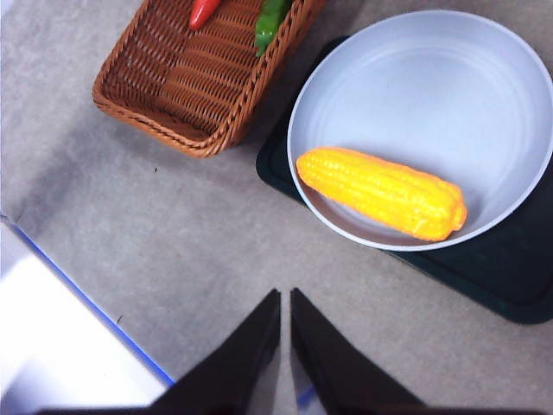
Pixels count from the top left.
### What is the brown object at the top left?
It is a woven wicker-style basket.

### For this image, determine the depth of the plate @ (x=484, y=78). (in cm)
31.2

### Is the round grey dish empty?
No, it has a yellow corn cob in it.

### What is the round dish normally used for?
Holding or serving food

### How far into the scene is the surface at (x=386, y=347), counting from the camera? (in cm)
29.2

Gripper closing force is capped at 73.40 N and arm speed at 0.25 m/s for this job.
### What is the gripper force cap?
73.40 N

